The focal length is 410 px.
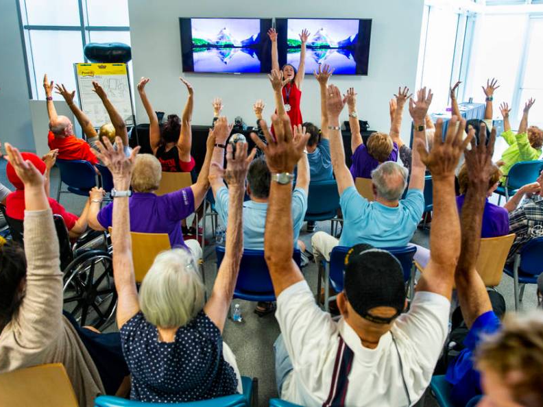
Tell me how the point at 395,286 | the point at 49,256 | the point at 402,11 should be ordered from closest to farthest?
the point at 395,286 → the point at 49,256 → the point at 402,11

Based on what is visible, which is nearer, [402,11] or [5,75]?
[402,11]

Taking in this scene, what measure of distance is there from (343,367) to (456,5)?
9.03 metres

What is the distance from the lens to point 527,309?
334cm

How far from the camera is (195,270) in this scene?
148 centimetres

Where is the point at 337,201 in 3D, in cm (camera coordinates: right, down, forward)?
(64, -2, 397)

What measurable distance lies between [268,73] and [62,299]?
19.9ft

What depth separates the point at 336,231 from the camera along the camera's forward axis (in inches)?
189

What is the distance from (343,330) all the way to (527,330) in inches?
21.7

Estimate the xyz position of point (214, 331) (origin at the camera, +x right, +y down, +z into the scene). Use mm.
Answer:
(-196, 437, 1399)

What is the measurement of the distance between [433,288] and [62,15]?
30.1ft

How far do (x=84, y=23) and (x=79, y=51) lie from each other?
0.57m

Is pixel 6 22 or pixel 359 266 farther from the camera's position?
pixel 6 22

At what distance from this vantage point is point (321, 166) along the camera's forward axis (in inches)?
166

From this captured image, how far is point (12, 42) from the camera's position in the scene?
8.01 metres

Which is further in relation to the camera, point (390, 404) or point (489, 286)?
point (489, 286)

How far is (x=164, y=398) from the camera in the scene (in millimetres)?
1394

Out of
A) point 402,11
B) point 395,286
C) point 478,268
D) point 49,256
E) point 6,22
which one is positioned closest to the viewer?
point 395,286

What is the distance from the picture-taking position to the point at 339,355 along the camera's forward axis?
46.7 inches

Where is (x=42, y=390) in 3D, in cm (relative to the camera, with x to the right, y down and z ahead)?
(-83, 68, 149)

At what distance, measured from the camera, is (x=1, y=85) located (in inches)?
320

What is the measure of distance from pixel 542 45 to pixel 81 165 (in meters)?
10.1

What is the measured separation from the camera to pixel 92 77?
23.3 ft
